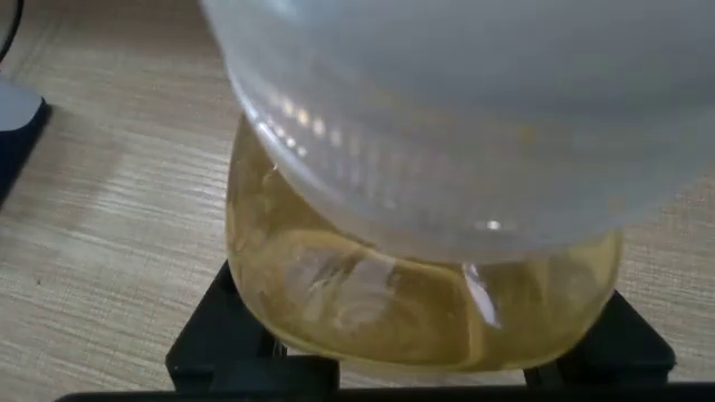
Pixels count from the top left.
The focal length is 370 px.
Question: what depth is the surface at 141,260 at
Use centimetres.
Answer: Maybe 22.0 centimetres.

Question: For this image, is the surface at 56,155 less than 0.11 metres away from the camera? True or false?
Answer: False.

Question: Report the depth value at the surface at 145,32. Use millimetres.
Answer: The depth is 282 millimetres.

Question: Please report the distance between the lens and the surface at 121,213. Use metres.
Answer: Roughly 0.232 metres from the viewpoint.

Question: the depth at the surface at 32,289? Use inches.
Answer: The surface at 32,289 sits about 8.8 inches away.

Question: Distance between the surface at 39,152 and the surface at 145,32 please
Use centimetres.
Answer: Looks like 11.6 centimetres.

